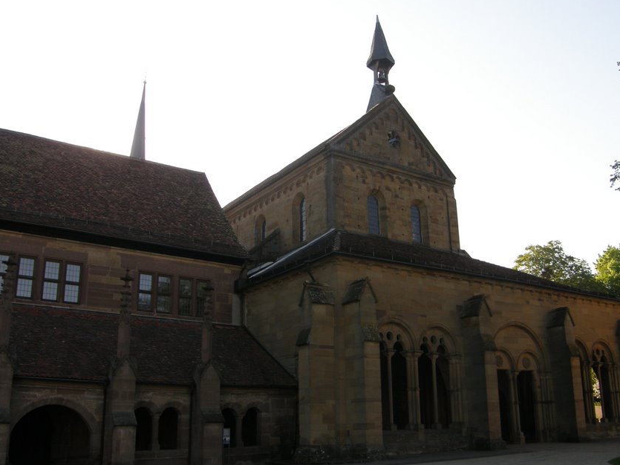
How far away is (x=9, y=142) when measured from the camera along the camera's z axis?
30.4m

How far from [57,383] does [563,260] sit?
50.8 m

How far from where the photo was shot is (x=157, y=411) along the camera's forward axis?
23.2 metres

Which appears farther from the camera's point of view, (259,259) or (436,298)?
(259,259)

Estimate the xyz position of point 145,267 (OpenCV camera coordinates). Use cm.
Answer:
(-729, 157, 2883)

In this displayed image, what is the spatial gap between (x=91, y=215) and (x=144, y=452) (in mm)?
10824

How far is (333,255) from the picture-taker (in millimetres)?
26351

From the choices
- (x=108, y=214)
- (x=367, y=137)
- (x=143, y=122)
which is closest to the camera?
(x=108, y=214)

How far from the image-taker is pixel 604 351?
35.5 m

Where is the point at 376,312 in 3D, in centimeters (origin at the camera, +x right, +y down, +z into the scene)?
(279, 332, 2682)

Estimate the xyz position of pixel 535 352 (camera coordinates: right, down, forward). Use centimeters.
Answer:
(1132, 601, 3217)

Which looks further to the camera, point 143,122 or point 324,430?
point 143,122

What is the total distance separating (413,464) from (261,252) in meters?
17.4

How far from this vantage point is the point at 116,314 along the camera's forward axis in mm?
27356

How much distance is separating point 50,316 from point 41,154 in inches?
373

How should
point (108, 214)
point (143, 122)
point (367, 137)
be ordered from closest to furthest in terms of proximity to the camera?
point (108, 214) → point (367, 137) → point (143, 122)

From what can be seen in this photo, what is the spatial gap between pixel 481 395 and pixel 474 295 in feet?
15.8

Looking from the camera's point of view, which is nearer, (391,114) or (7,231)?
(7,231)

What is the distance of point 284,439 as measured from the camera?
25892mm

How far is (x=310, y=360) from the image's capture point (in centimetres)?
2480

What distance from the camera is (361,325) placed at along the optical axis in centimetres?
2511

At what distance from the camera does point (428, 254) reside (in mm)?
32090

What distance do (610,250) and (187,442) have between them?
5425 cm
